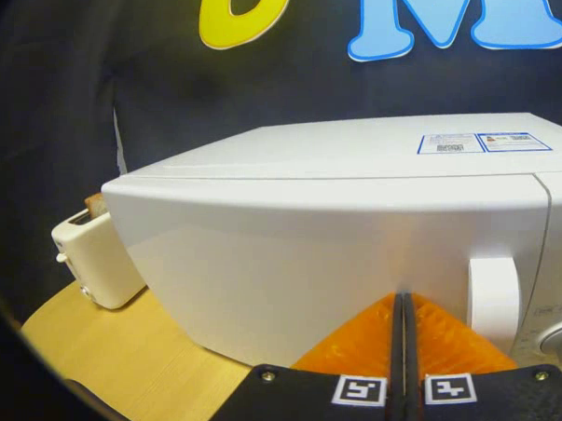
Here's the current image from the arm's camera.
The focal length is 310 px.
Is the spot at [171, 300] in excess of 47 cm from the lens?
No.
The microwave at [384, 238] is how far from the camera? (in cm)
~11.8 cm.
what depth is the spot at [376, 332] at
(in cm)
~10.6 cm.
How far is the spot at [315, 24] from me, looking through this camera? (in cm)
~45.7 cm.
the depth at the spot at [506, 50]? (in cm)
~29.0 cm.
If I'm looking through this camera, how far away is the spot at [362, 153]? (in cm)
~17.5 cm.
